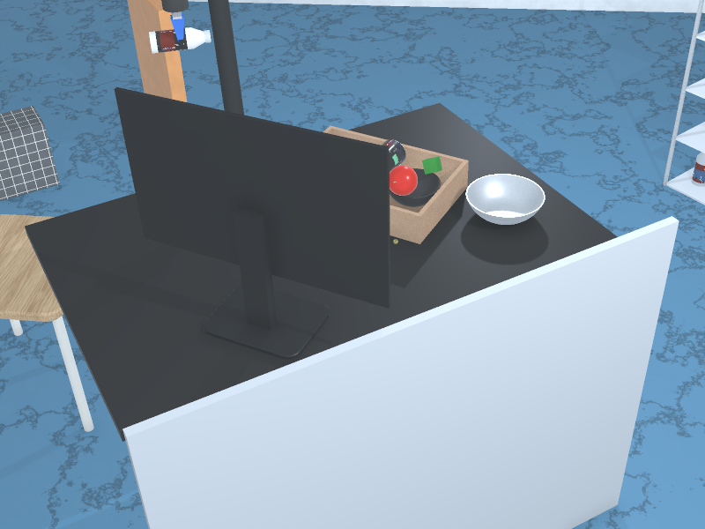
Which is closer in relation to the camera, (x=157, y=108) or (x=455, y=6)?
(x=157, y=108)

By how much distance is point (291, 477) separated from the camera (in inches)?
70.23

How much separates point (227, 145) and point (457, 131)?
0.967 m

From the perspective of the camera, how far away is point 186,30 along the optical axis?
2.302 meters

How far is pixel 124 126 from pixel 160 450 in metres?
0.614

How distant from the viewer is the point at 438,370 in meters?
1.827

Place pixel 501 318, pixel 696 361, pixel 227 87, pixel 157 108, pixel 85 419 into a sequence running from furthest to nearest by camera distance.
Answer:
pixel 696 361
pixel 85 419
pixel 227 87
pixel 501 318
pixel 157 108

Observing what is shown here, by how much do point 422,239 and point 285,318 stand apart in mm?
394

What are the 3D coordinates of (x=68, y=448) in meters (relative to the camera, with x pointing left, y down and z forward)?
(0.812, 0.525, 2.720)

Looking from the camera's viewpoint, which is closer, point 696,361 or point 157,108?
point 157,108

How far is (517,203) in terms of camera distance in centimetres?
223.0

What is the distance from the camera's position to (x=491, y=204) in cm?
223.3

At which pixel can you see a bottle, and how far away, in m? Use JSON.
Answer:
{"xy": [172, 42], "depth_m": 2.295}

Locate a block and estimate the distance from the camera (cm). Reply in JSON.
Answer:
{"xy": [432, 165], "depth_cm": 223.1}

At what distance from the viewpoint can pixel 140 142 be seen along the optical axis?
1794 millimetres

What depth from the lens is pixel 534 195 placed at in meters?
2.207

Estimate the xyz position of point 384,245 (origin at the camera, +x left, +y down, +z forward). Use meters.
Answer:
(-0.056, -0.033, 1.667)

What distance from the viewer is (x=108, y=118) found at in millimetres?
4259

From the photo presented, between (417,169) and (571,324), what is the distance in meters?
0.559
